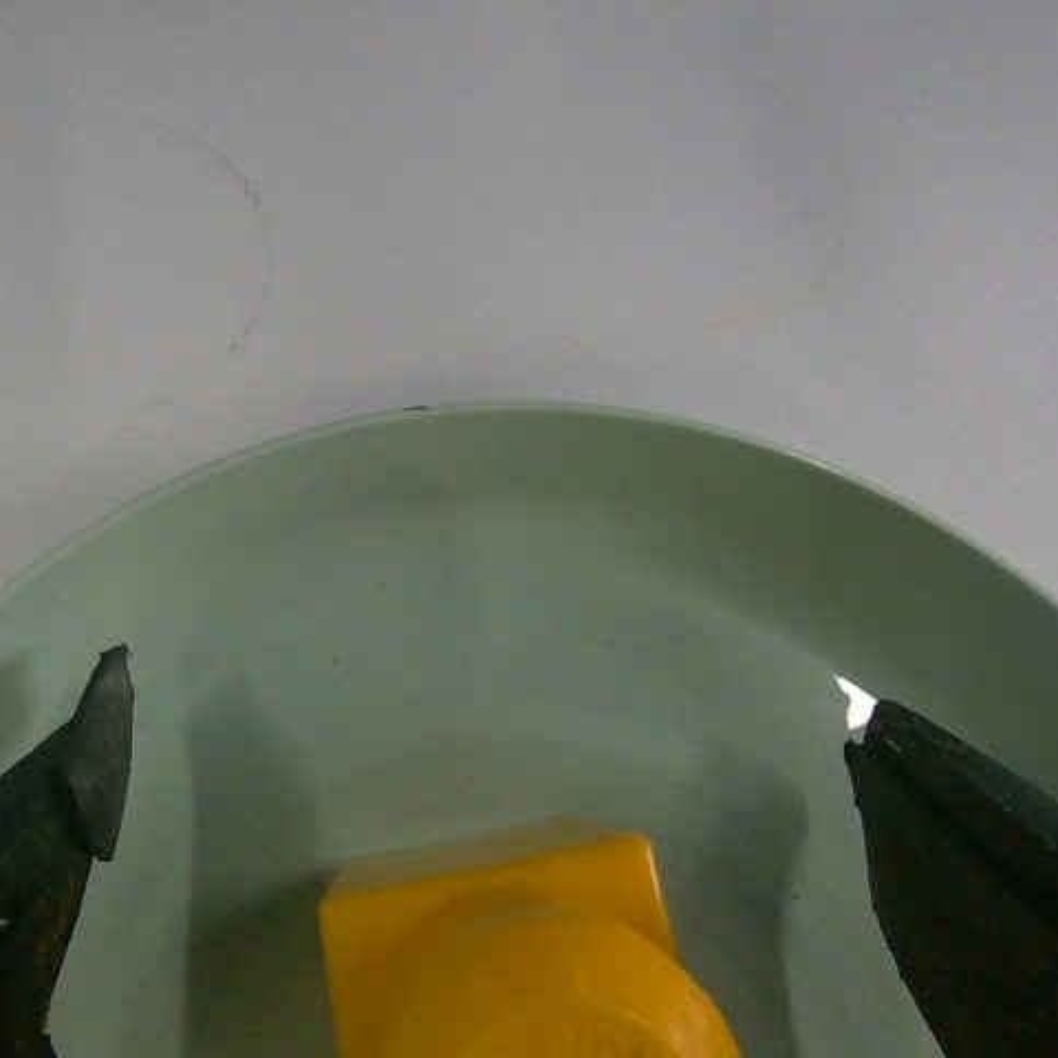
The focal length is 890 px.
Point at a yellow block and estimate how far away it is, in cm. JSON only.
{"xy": [508, 951], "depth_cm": 7.7}
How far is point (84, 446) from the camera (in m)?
0.131
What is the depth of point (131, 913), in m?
0.107
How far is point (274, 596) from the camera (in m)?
0.116
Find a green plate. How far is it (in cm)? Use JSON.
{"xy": [452, 554], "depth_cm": 11.9}
